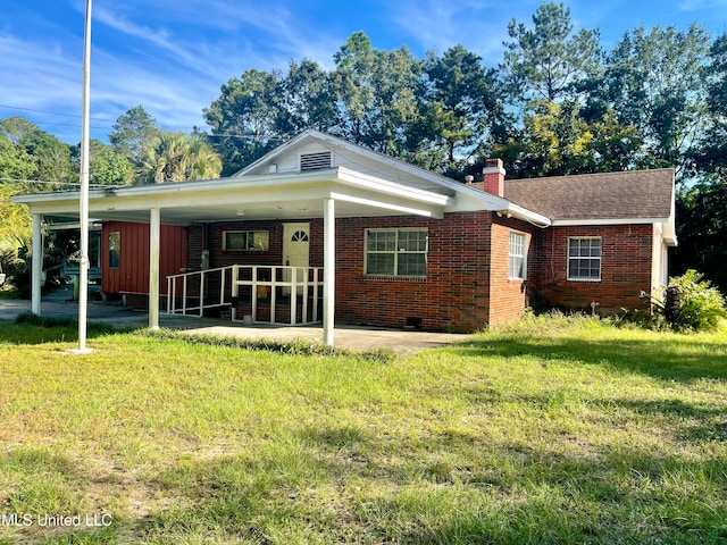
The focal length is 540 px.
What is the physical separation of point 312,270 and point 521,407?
28.5 feet

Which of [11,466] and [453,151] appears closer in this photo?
[11,466]

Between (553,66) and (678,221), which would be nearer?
(678,221)

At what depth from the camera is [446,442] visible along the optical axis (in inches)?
182

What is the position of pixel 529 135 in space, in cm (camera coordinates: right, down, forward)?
(949, -781, 3098)

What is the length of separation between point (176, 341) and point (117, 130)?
7609 centimetres

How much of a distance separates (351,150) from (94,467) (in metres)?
11.9

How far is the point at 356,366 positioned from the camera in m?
7.62

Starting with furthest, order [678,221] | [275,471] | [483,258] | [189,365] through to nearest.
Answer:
[678,221]
[483,258]
[189,365]
[275,471]

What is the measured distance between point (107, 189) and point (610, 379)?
31.9 ft

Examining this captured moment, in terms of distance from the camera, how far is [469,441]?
463cm

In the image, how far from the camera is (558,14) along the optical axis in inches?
1405

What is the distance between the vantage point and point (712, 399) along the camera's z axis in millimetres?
6117

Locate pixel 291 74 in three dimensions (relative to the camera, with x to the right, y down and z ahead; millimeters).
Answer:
(-5702, -15668, 42938)

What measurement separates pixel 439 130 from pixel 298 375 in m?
29.8

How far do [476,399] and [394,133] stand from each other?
33.0m

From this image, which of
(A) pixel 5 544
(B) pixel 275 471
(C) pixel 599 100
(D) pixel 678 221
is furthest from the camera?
(C) pixel 599 100

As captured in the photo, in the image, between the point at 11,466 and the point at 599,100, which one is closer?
the point at 11,466

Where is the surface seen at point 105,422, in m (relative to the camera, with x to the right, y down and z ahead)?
(-2.38, 1.39, 5.00)

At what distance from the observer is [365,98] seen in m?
40.4

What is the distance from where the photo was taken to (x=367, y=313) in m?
12.8

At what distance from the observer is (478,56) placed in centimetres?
3734

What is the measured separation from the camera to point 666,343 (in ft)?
33.8
